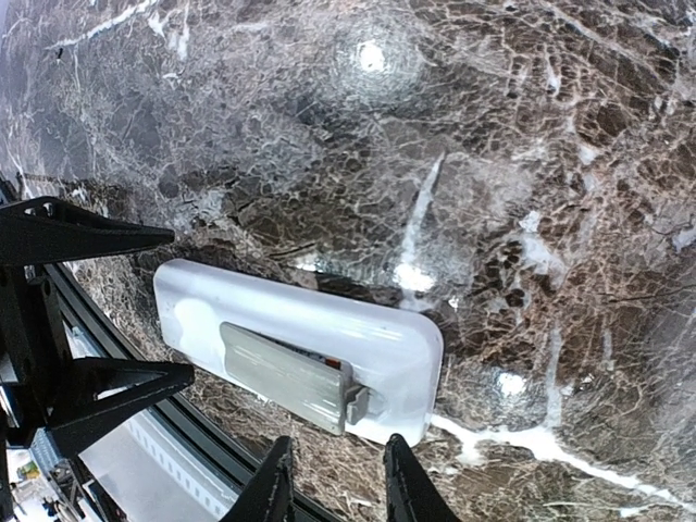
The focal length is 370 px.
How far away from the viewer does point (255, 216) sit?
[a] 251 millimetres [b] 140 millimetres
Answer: [b] 140 millimetres
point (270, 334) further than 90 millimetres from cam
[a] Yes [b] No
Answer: [a] Yes
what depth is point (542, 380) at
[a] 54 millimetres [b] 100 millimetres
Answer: [b] 100 millimetres
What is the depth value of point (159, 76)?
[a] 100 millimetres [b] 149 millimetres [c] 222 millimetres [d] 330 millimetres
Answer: [b] 149 millimetres
